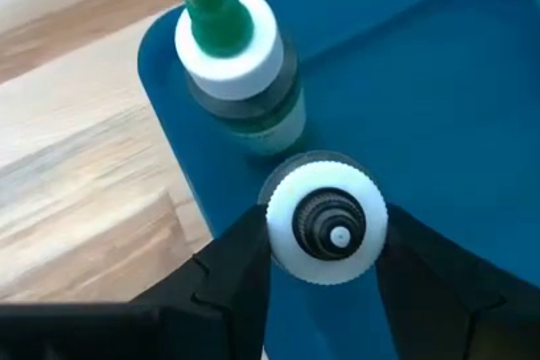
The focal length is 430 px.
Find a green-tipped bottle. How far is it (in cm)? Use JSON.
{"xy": [239, 61], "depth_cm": 10.8}
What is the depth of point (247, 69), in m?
0.11
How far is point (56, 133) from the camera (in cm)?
21.5
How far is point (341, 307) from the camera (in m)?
0.18
